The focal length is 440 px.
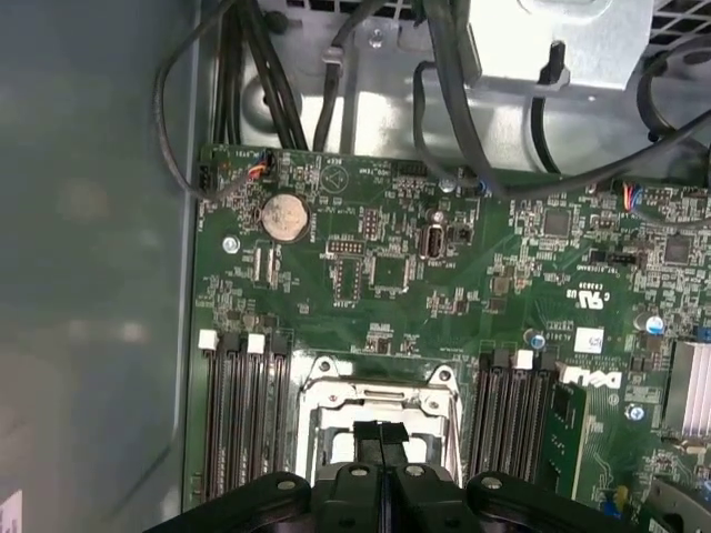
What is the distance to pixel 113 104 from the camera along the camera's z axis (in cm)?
12.6

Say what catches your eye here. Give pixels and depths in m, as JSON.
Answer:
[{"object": "green motherboard", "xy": [446, 301], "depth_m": 0.204}]

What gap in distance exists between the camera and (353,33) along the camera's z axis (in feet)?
0.666

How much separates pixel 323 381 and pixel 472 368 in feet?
0.229

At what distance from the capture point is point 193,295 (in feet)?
0.661

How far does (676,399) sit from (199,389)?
0.223 m

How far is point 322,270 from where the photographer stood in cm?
20.1

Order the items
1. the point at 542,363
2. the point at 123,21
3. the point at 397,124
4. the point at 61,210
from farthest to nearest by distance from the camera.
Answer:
1. the point at 397,124
2. the point at 542,363
3. the point at 123,21
4. the point at 61,210

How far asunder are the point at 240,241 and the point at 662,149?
186 mm

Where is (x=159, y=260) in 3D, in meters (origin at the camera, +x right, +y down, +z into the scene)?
(-0.075, -0.004, 0.169)

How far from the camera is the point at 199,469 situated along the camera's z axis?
0.683 ft

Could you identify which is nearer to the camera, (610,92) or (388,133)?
(610,92)

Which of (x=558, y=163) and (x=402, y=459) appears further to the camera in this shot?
(x=558, y=163)

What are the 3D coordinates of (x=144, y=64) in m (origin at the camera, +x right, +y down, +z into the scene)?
(-0.069, -0.068, 0.143)

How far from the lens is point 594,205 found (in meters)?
0.201

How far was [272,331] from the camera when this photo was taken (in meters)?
0.202

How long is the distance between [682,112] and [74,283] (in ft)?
0.872

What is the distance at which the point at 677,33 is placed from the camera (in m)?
0.189
